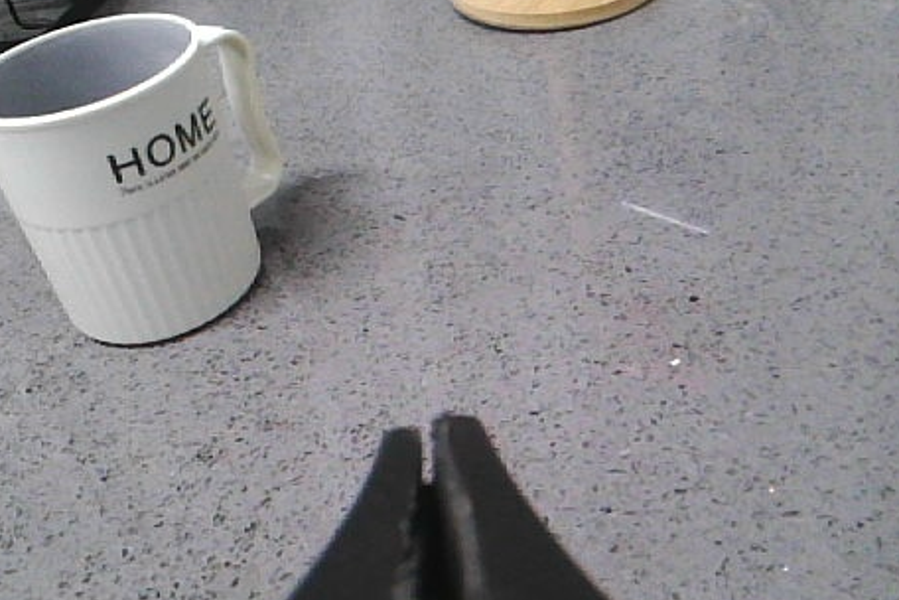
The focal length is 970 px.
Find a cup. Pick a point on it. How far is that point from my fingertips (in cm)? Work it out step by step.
Where the fingertips would meet: at (440, 496), depth ≈ 11.7 cm
Cup: at (95, 119), depth ≈ 30.2 cm
Ahead = object depth - fingertip depth = 30.2 - 11.7 = 18.5 cm
Right of the fingertips ≈ -10.2 cm
Down from the fingertips ≈ -6.6 cm
Distance = √(ahead² + right² + down²) = √(18.5² + (-10.2)² + (-6.6)²) = 22.1 cm
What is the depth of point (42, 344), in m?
0.365
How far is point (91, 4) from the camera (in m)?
0.650
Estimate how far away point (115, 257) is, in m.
0.331
